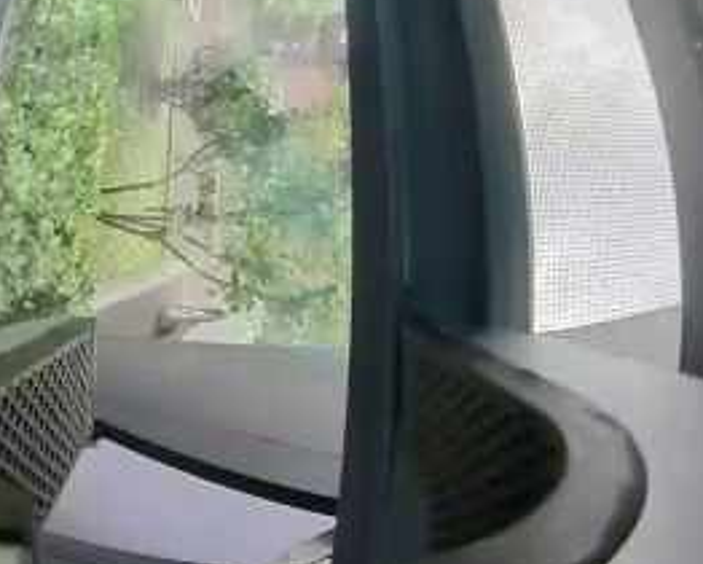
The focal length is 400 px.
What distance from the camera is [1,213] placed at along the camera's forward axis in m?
0.385

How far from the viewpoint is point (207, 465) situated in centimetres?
27.0

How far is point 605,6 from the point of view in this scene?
22.7 cm

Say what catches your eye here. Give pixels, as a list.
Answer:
- bar [382,114]
- mesh [570,57]

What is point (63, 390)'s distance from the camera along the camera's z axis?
73mm

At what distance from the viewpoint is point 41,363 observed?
0.209ft
